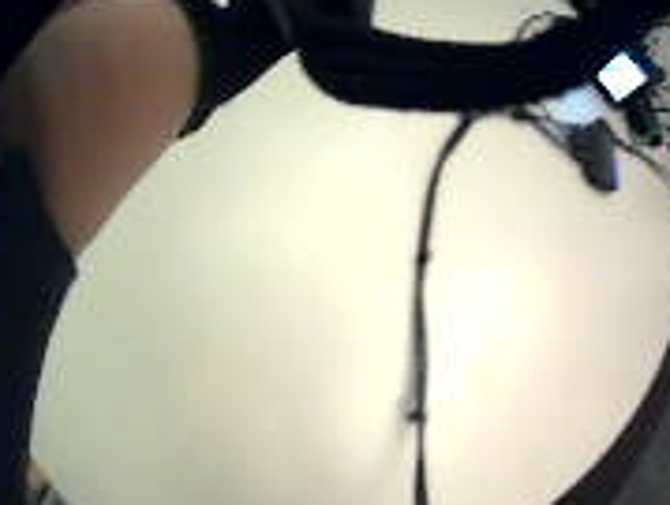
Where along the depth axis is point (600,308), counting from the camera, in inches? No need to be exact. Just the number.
9
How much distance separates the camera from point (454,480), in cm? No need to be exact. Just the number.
18
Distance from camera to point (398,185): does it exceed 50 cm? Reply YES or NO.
NO
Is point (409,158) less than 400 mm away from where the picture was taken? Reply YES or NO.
YES
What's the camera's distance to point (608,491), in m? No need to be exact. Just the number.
0.76
